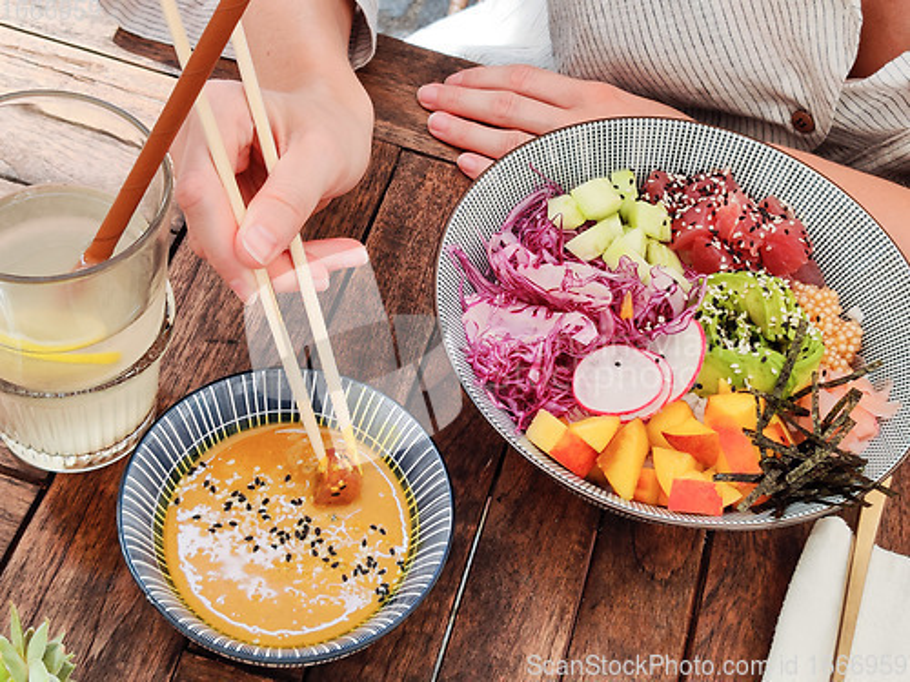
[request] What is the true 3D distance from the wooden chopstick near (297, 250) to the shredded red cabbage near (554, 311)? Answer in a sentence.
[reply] I'd say 0.121 m.
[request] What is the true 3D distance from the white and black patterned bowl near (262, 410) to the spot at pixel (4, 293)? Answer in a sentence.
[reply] I'd say 0.115 m.
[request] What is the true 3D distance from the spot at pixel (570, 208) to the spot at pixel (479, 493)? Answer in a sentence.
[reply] I'd say 0.137 m.
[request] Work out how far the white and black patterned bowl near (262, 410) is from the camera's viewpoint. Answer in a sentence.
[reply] Its depth is about 0.557 m.
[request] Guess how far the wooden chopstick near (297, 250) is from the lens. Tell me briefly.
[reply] Around 0.549 m.
